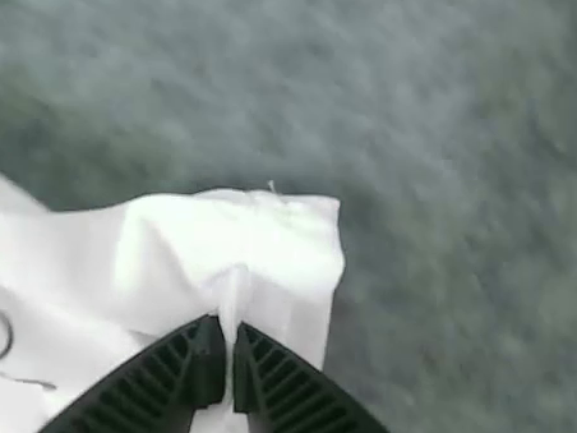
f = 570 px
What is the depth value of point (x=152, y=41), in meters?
Roughly 0.119 m.

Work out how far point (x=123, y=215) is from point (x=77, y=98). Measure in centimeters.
Roughly 2.6 cm.

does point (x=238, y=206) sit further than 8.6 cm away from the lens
Yes.

